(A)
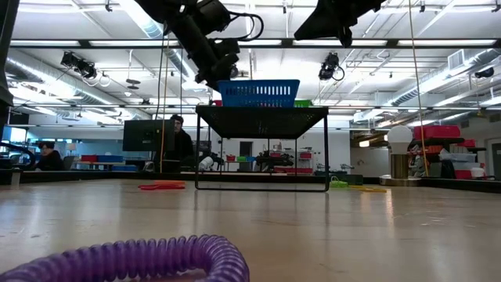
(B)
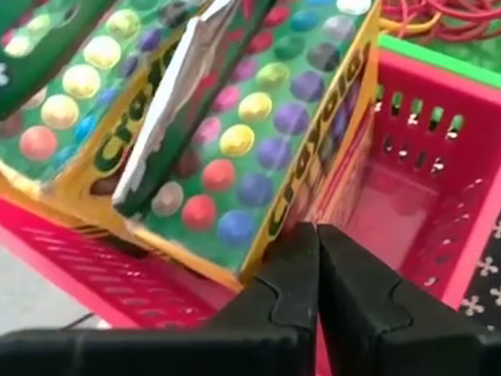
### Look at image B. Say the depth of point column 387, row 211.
0.174 m.

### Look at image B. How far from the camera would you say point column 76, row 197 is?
0.096 m.

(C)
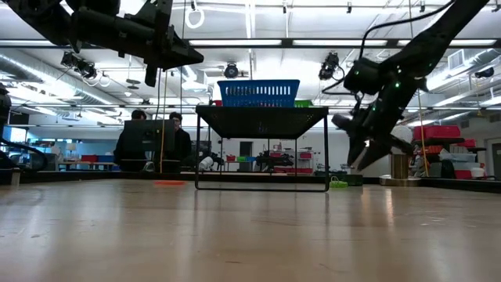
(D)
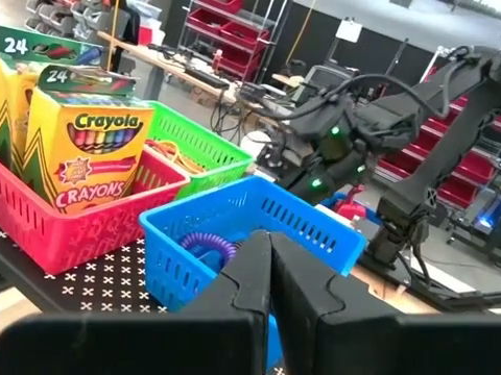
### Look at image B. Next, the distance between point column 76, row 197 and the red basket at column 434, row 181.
0.132 m.

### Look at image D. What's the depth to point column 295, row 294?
0.072 m.

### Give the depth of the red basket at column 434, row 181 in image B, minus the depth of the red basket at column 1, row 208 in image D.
-0.034 m.

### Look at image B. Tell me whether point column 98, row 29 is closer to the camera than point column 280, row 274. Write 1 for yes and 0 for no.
0

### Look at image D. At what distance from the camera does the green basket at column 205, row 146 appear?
0.378 m.

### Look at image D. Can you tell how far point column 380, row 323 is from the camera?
0.039 m.

